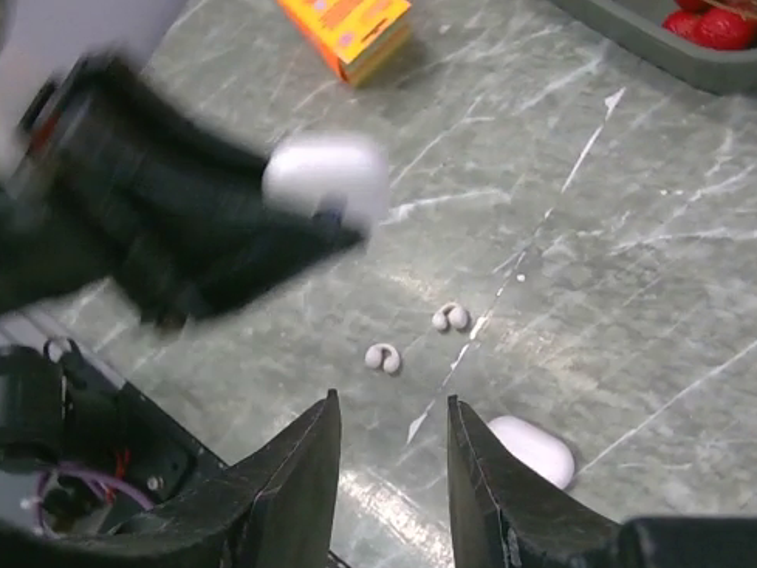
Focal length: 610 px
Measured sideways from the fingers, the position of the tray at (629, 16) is 6.1 inches to the right.
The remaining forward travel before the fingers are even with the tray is 14.5 inches.
